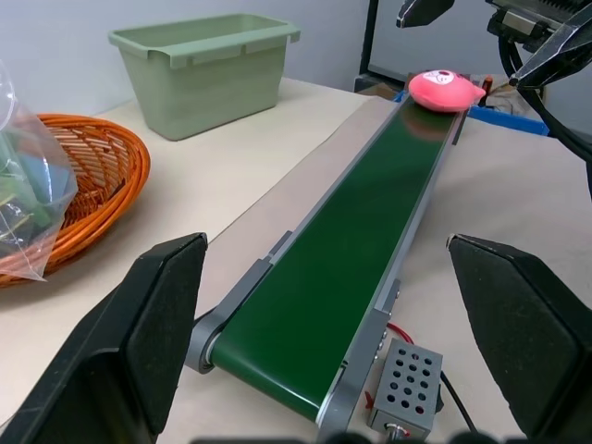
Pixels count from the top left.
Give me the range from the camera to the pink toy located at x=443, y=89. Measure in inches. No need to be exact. ~20 in.
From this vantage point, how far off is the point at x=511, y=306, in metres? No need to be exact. ~0.07 m.
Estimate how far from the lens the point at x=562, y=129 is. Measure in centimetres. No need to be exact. ~22 cm.
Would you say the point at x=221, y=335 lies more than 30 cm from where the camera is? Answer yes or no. No.
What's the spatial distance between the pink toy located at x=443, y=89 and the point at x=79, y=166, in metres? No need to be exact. ~0.49 m.
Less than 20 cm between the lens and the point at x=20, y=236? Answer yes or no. No.
